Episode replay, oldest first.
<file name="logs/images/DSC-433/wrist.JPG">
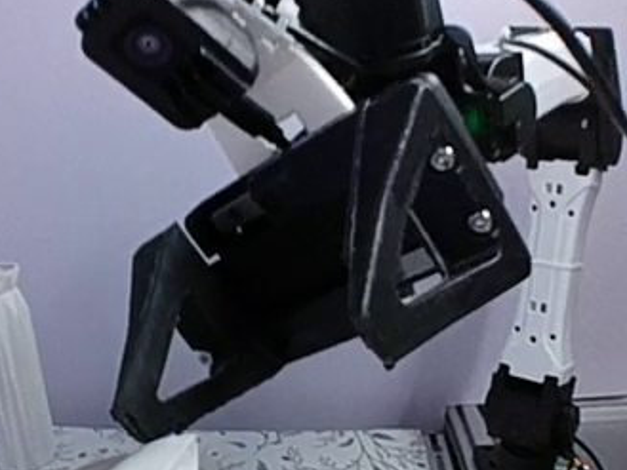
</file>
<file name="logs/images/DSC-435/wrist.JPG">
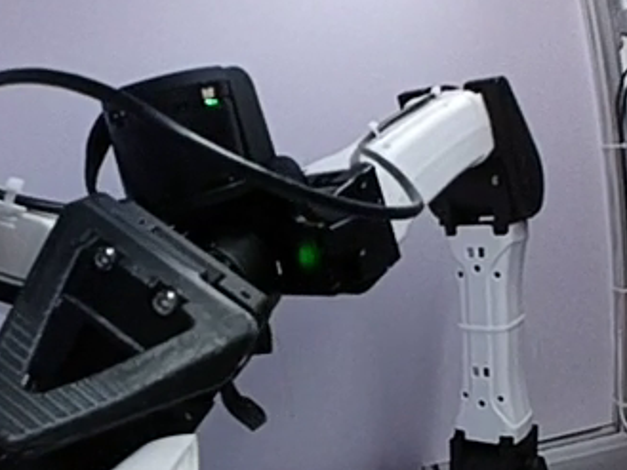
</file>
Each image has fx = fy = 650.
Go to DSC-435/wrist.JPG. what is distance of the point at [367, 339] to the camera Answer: 77.7 cm
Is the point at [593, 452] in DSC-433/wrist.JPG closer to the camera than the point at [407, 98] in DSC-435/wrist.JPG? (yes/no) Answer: No
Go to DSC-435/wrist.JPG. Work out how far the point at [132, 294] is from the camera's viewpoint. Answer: 18.8 cm
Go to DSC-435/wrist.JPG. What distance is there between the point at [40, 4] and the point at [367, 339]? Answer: 57.4 cm
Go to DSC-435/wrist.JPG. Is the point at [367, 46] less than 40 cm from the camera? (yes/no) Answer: No
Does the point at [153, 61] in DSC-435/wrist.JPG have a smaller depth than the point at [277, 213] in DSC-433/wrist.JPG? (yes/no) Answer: No
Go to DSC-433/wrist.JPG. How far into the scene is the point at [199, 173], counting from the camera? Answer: 76.1 cm
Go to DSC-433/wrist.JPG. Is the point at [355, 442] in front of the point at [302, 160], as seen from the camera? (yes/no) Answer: No
